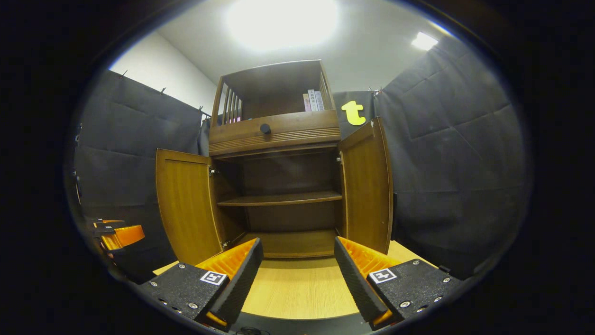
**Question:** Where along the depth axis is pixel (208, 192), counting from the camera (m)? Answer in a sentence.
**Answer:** The camera's distance to pixel (208, 192) comes out to 0.533 m.

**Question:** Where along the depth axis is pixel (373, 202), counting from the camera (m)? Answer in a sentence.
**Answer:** The camera's distance to pixel (373, 202) comes out to 0.338 m.

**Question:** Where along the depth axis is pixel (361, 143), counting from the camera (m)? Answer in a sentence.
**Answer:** The camera's distance to pixel (361, 143) comes out to 0.389 m.

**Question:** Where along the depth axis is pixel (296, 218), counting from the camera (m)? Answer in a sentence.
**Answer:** The camera's distance to pixel (296, 218) comes out to 0.871 m.

